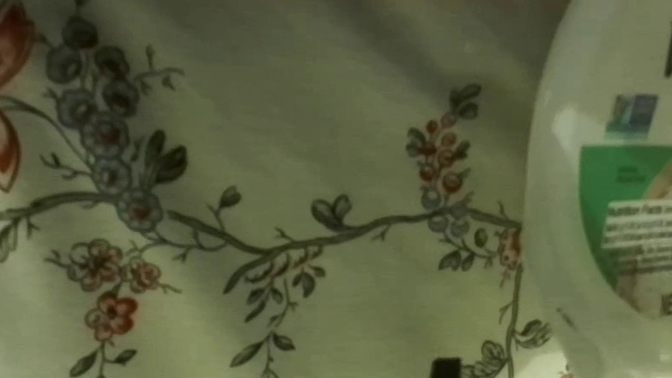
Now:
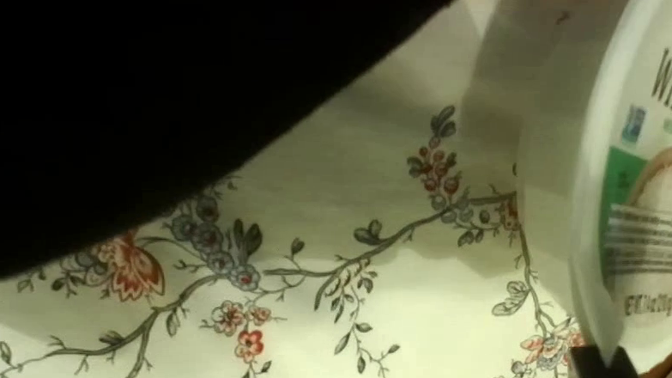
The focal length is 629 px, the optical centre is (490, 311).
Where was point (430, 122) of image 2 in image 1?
[449, 94]
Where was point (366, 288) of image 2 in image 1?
[305, 288]
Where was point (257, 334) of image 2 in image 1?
[129, 304]
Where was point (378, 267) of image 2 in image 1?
[328, 264]
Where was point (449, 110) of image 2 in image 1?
[474, 89]
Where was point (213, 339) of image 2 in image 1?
[59, 287]
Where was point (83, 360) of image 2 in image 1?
out of view
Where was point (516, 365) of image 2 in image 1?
out of view
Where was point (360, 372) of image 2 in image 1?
out of view
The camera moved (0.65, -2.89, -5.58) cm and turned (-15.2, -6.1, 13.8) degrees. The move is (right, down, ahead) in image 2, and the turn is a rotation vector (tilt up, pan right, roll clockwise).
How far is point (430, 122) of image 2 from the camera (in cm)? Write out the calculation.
Match in image 1: (449, 94)
Lens distortion: small
Corrected for the turn = (449, 94) rotated by (15.2, 6.1, -13.8) degrees = (436, -102)
Disparity in y = -102 - 122 = -224 px
Pixels from centre = -102 - 311 = -413 px
Depth = (focal length * move down - pixels from centre * move ahead) / disparity = (629 * (-2.89) - (-413) * (-5.58)) / (-224) = (-1817.81 - 2304.54) / (-224) = -4122.35 / (-224) = 18.4 cm
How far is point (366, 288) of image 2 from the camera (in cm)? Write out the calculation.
Match in image 1: (305, 288)
Lens distortion: small
Corrected for the turn = (305, 288) rotated by (15.2, 6.1, -13.8) degrees = (350, 158)
Disparity in y = 158 - 288 = -130 px
Pixels from centre = 158 - 311 = -153 px
Depth = (focal length * move down - pixels from centre * move ahead) / disparity = (629 * (-2.89) - (-153) * (-5.58)) / (-130) = (-1817.81 - 853.74) / (-130) = -2671.55 / (-130) = 20.6 cm
